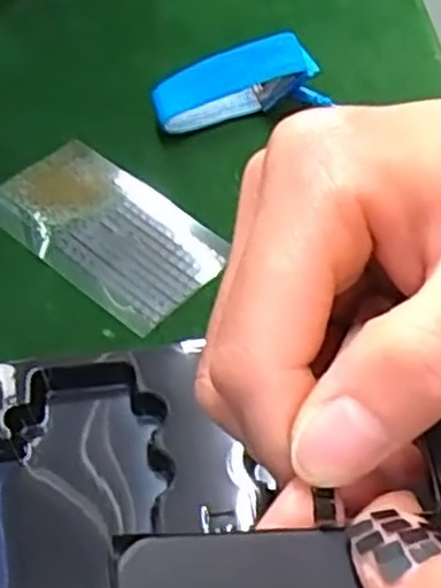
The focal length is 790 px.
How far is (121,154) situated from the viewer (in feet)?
1.267

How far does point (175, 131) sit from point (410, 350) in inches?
10.95

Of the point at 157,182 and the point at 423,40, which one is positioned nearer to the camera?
the point at 157,182

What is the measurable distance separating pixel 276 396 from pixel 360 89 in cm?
29.2

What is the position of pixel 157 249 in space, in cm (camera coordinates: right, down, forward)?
(-2.7, -1.9, 35.0)

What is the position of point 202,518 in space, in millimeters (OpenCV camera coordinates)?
(-5, 67, 232)

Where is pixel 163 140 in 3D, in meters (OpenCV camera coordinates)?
(-0.027, -0.073, 0.391)

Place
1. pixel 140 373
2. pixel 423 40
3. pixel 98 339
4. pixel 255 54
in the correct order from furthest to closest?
pixel 423 40 > pixel 255 54 > pixel 98 339 > pixel 140 373

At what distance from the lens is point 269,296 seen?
14.3cm

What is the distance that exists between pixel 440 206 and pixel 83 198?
0.239 meters

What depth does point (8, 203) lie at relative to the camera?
371 mm

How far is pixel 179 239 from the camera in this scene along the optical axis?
35.2 cm

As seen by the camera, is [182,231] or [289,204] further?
[182,231]

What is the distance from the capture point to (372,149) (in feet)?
0.488

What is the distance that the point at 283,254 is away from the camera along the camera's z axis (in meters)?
0.144

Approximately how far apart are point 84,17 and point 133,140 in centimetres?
9.9

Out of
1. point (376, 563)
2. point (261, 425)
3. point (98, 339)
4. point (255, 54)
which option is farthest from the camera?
point (255, 54)

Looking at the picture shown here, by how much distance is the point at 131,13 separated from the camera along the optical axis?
0.453m

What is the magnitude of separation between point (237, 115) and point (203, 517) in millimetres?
228

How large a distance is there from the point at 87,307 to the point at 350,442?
21.7cm

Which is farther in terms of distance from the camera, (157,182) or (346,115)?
(157,182)

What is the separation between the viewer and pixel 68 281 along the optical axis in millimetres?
343

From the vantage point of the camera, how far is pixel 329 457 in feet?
0.439
